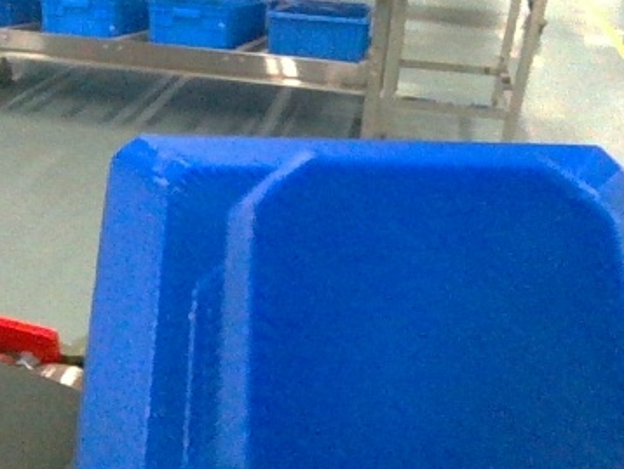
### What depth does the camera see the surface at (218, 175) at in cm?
around 6.5 cm

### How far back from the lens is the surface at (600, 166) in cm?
around 6.9 cm

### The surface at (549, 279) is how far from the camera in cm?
around 6.3 cm

